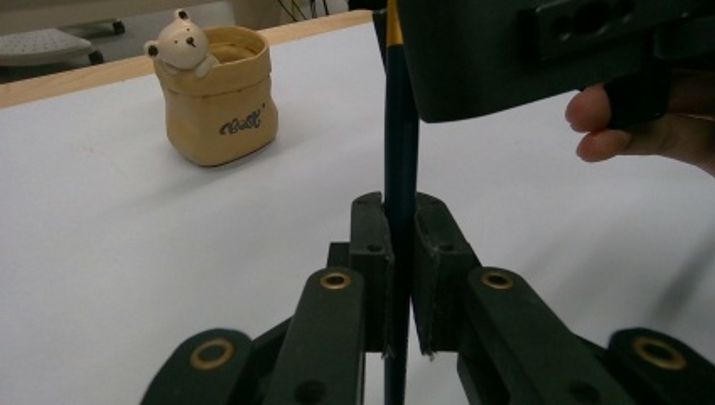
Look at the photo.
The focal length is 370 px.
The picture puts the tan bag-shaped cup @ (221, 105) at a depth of 0.246 metres.
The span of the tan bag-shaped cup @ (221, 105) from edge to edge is 0.074 metres.
